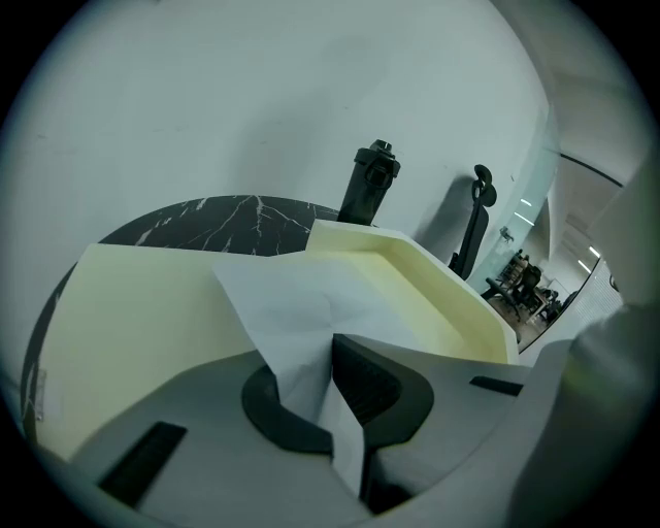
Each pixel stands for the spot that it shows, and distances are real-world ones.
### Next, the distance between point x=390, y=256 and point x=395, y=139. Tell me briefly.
0.570 m or so.

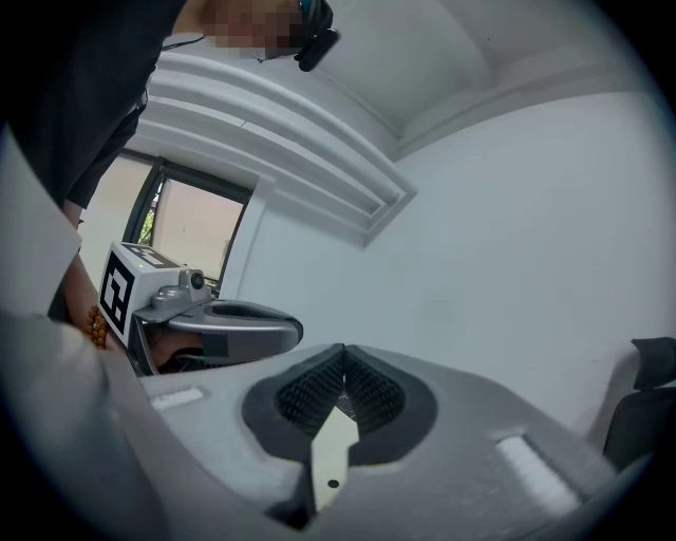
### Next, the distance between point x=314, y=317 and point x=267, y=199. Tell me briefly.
0.989 m or so.

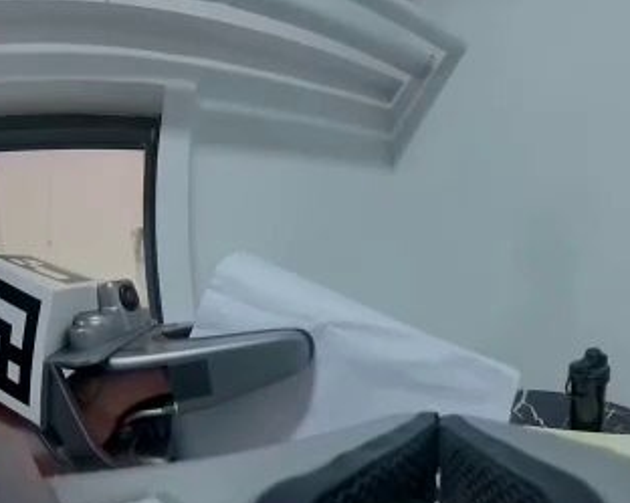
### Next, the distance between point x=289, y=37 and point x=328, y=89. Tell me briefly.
0.308 m or so.

